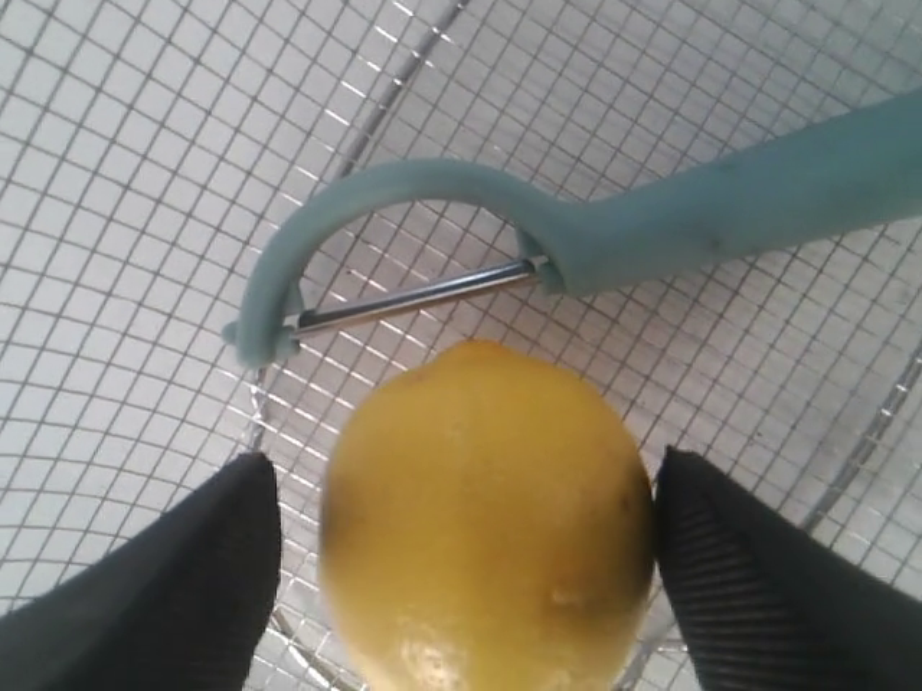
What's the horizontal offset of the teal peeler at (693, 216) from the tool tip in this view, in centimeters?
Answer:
4.1cm right, more or less.
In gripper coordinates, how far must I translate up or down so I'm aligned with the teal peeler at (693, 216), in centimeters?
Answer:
Move the gripper 4.3cm up.
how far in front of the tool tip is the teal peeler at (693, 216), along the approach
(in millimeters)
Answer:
I'd say 28mm.
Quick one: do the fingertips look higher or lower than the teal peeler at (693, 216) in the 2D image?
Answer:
The fingertips are lower in the 2D image.
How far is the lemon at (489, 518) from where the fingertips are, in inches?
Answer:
Estimated at 0.8in.
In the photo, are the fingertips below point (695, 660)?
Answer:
No.
